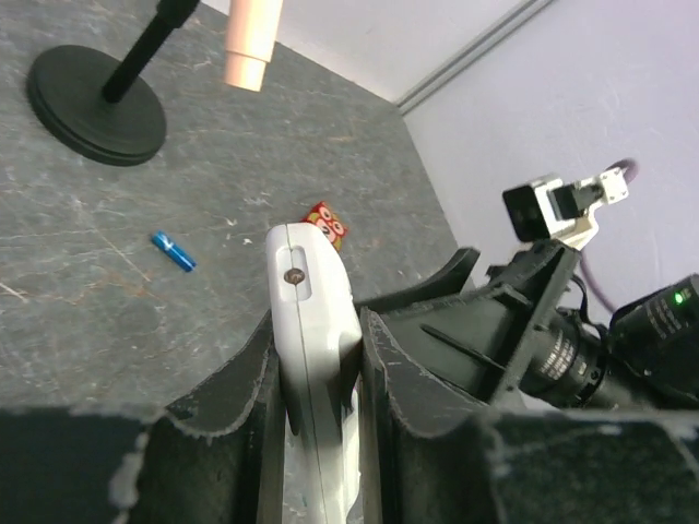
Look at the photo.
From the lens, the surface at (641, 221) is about 72.8 cm away.
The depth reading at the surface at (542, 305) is 25.5 cm.
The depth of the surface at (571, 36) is 80.1 cm.
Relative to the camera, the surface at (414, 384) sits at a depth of 8.8 cm.
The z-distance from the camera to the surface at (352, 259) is 59.4 cm.
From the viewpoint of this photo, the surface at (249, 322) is 42.4 cm away.
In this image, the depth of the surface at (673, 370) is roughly 27.5 cm.
